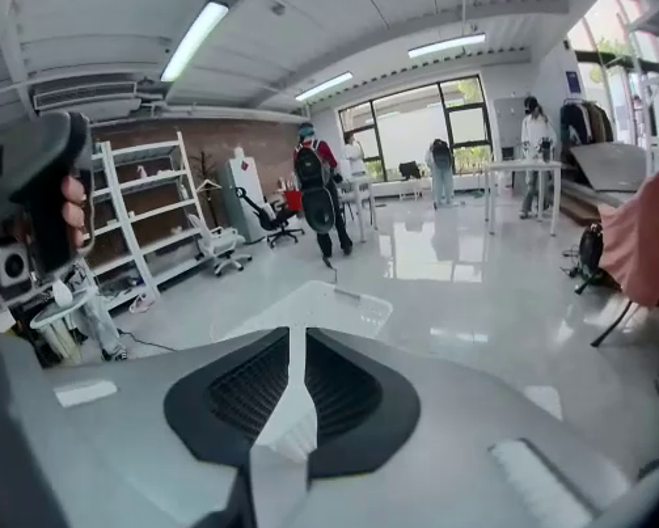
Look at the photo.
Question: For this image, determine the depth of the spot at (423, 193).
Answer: 164.5 in

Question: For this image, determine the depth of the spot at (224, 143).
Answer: 120.3 in

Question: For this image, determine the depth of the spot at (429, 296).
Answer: 55.7 in

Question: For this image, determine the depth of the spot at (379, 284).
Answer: 65.8 in

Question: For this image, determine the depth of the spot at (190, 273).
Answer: 102.1 in

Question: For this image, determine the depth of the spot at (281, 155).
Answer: 171.9 in

